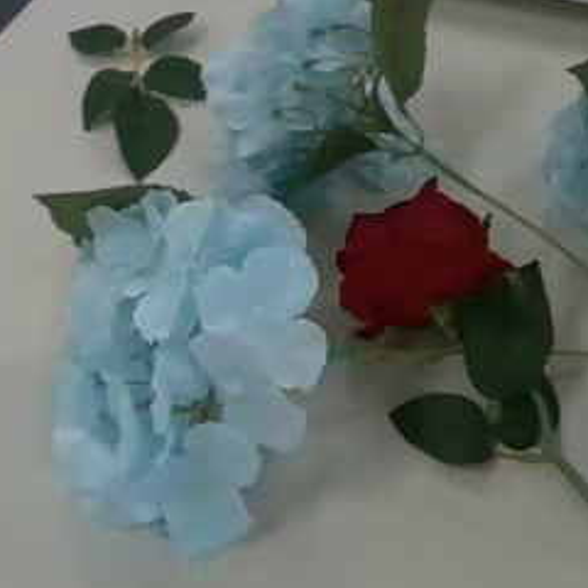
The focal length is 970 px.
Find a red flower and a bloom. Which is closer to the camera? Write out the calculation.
Red flower: at (400, 265), depth ≈ 46.8 cm
Bloom: at (138, 400), depth ≈ 41.9 cm
Comparison: 41.9 < 46.8
Closer: bloom
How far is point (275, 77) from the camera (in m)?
0.501
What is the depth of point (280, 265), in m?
0.404
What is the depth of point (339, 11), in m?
0.506
